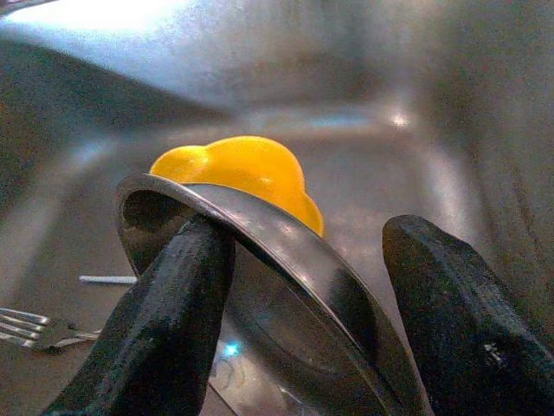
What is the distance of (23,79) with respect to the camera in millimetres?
289

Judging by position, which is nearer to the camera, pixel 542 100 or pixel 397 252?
pixel 397 252

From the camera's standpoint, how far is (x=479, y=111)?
199 mm

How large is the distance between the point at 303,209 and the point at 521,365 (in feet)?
0.591

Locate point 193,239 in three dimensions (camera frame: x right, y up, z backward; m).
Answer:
(-0.019, -0.008, -0.078)

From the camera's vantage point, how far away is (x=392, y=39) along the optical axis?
0.737 ft

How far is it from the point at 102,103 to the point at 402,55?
256 millimetres

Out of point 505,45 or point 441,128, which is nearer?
point 505,45

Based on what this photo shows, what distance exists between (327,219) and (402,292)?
0.579 ft

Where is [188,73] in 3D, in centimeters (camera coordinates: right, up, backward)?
(-7.2, 10.5, -27.9)

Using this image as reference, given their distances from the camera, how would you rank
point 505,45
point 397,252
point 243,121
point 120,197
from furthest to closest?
point 243,121, point 505,45, point 120,197, point 397,252

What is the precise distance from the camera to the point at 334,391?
16.0cm

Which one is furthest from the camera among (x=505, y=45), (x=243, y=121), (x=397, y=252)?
(x=243, y=121)

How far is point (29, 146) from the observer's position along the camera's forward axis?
0.318 m

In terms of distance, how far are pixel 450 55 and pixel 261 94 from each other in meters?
0.142

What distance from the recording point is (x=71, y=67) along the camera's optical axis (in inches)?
11.18

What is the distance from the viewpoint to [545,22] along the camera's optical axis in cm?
14.4

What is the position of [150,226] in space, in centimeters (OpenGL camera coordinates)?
(-5.6, -1.1, -15.3)

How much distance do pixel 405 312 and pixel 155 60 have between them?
26.7cm

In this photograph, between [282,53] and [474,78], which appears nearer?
[474,78]

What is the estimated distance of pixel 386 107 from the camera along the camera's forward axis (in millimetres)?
266

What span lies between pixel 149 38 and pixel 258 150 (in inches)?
4.64

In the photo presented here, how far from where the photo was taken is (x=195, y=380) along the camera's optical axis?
2.68 inches
